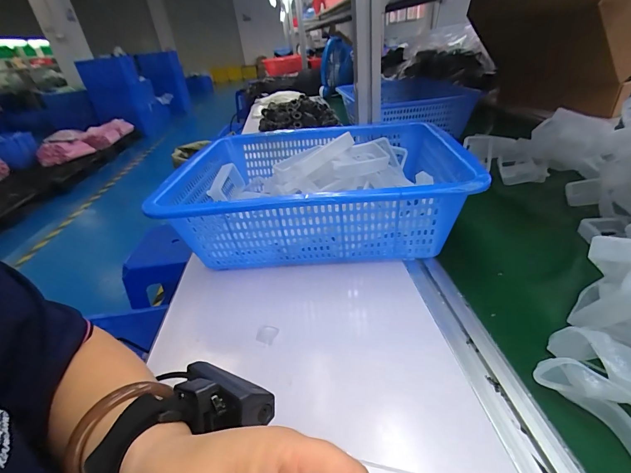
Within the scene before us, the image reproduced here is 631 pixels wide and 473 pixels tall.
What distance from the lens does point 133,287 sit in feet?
3.442

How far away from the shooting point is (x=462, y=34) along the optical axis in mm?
1117

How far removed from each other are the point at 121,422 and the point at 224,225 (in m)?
0.229

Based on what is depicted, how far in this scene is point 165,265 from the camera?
1010mm

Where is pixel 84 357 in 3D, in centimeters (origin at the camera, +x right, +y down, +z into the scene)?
(-18.3, 9.6, 25.4)

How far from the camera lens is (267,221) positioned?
36.6cm

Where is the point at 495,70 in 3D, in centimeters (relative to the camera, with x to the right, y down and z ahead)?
(65.9, -60.8, 117.2)

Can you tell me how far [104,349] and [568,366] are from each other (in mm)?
366

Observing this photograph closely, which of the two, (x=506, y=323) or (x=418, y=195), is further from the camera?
(x=506, y=323)

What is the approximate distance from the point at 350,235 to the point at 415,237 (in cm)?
7.8

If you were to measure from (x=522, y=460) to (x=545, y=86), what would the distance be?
50.53 inches

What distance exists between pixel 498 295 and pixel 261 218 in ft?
3.121

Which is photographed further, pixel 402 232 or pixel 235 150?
pixel 235 150

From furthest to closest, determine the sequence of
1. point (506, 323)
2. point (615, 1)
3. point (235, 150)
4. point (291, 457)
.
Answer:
point (506, 323) → point (615, 1) → point (235, 150) → point (291, 457)

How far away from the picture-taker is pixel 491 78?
117.0cm

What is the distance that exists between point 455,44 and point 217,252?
45.45 inches

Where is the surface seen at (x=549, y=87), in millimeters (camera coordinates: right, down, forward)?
(800, -511, 1099)

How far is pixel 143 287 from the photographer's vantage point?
104.9 centimetres

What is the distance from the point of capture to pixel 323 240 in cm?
39.1

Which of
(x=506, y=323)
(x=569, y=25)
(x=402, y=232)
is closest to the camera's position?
(x=402, y=232)

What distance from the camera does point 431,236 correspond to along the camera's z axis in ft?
1.256

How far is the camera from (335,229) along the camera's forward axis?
1.237 ft

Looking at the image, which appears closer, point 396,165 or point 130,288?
point 396,165
